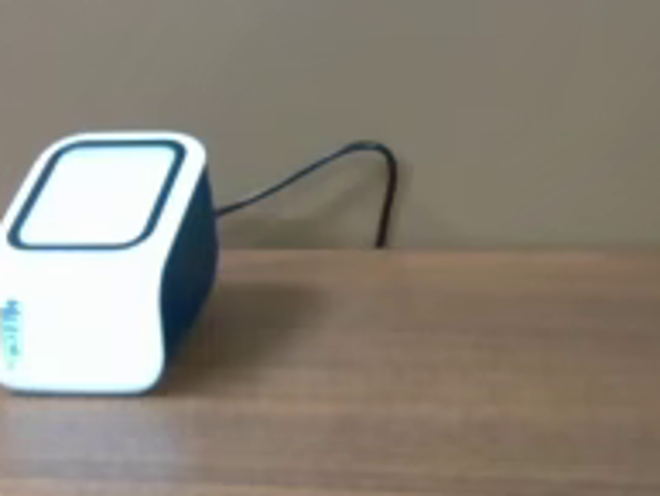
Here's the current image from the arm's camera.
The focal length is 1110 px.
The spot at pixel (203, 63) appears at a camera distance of 63.1 centimeters.
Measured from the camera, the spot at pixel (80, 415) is 50.9 centimeters away.
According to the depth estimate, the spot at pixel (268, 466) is 45.3 centimeters from the camera.
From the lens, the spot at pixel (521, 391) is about 48.2 centimeters away.
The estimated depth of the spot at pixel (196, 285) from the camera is 55.9 centimeters.
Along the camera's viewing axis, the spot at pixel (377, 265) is 62.0 centimeters out.
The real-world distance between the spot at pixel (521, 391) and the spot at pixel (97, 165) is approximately 23.9 centimeters.
